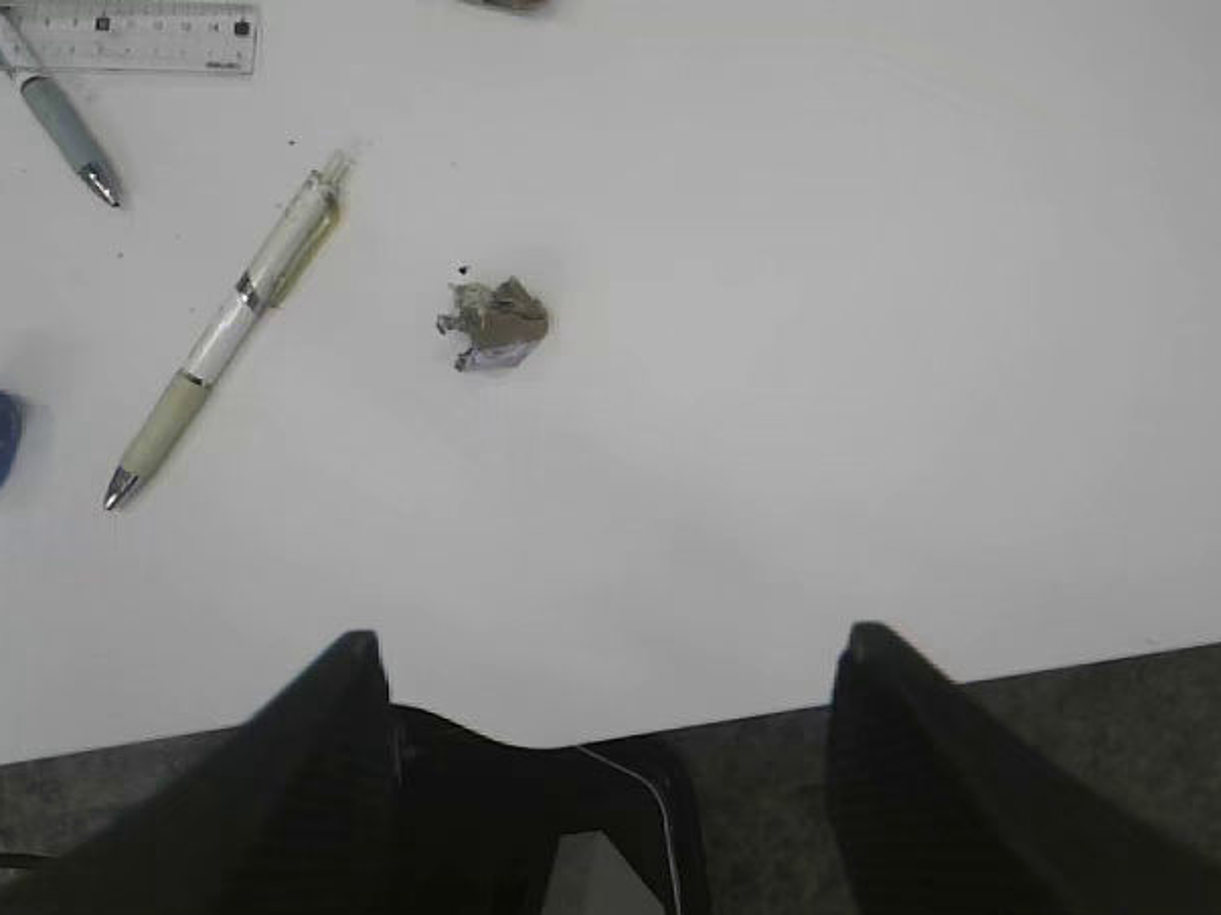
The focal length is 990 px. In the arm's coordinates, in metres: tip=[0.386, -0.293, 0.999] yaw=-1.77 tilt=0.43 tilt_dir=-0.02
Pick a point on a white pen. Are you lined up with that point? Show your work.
White pen: at (310, 217)
Spot straight below the gripper: (646, 513)
Offset right in the picture ≈ -0.119 m
Offset up in the picture ≈ 0.106 m
Picture right, in the arm's axes = (cos(yaw), sin(yaw)) = (cos(-1.77), sin(-1.77)) = (-0.198, -0.980)
Picture up, in the arm's axes = (-sin(yaw), cos(yaw)) = (0.980, -0.198)
Move = offset right × picture right + offset up × picture up = -0.119 × (-0.198, -0.980) + 0.106 × (0.980, -0.198) = (0.127, 0.096) m
Target = tip + move = (0.386, -0.293) + (0.127, 0.096) = (0.513, -0.197) m
Length of the move = √(0.127² + 0.096²) = 0.159 m
Lined up (within 0.02 m)? 0.159 ≥ 0.02, so no
